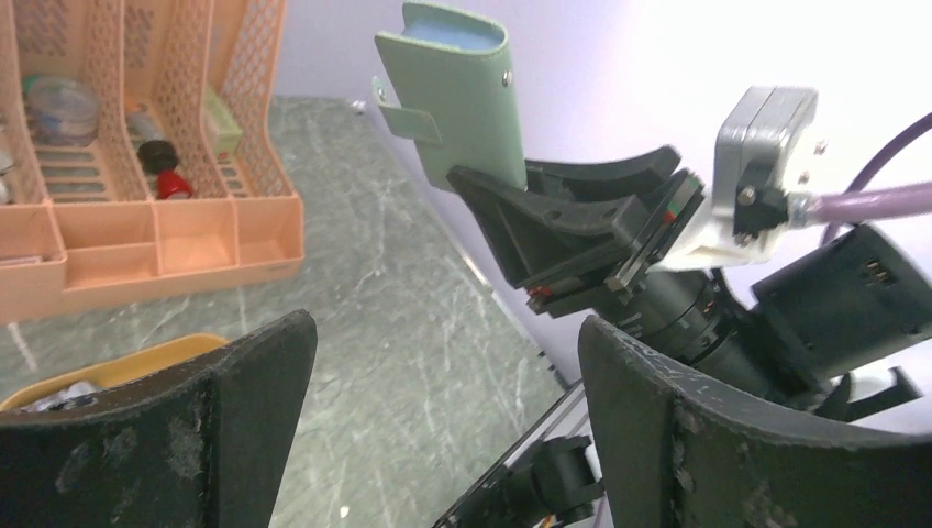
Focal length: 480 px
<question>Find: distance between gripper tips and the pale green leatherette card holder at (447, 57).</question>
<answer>About 12.7 centimetres straight-line.</answer>
